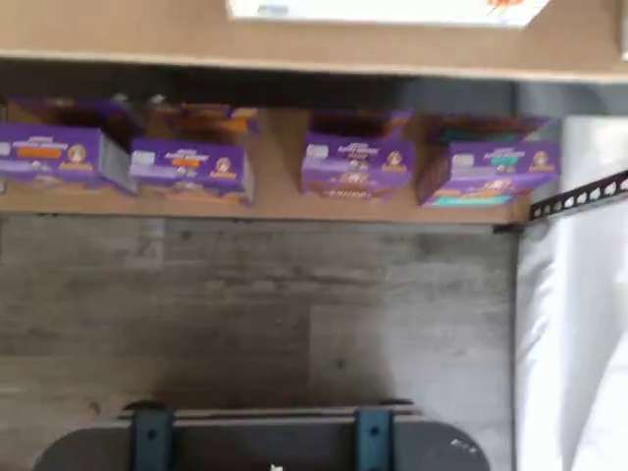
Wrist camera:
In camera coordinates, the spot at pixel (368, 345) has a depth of 985 millimetres.
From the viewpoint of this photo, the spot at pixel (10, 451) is 950 millimetres away.
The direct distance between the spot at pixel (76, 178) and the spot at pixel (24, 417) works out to 456 millimetres.
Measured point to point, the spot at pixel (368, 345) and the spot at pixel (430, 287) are 142 millimetres apart.
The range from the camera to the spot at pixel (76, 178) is 735 millimetres.
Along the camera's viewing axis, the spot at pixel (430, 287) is 995 millimetres out.
